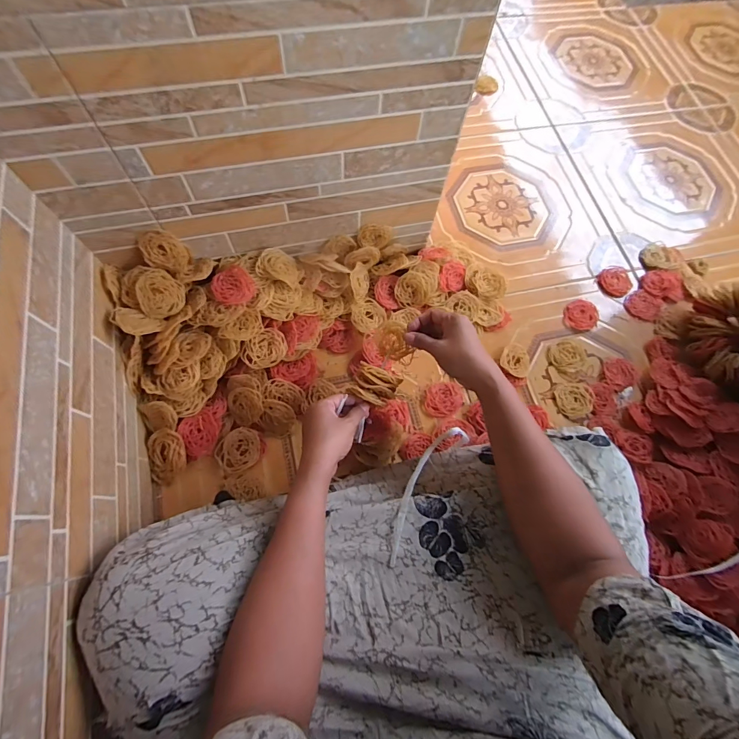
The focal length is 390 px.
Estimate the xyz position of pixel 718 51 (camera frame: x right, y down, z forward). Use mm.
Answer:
(921, -840, 1021)

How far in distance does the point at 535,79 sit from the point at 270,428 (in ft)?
3.404

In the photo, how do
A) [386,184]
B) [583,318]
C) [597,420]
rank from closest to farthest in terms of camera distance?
[386,184] → [597,420] → [583,318]

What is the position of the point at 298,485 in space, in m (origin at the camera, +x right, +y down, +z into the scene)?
(-0.077, 0.125, 0.417)

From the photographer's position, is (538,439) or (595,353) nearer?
(538,439)

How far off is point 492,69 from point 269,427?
99.9cm

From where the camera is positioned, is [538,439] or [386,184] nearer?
[538,439]

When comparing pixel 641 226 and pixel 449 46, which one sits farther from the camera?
pixel 641 226

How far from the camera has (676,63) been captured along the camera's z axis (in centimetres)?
99.8

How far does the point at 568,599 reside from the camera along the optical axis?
371 mm

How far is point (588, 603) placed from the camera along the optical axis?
0.329 m

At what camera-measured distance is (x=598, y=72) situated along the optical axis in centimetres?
96.6

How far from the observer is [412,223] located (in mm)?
628

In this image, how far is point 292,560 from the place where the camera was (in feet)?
1.214

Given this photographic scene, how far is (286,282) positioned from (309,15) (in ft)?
1.007

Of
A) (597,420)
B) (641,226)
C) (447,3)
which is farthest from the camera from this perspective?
(641,226)

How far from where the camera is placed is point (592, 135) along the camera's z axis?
34.60 inches

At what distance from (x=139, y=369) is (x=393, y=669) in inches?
19.50

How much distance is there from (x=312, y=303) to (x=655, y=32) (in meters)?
1.242

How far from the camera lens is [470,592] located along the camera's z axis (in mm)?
423

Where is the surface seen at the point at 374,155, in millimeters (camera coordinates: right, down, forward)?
(7, -273, 494)

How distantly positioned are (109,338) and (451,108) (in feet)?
1.719

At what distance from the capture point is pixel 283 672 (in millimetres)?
320
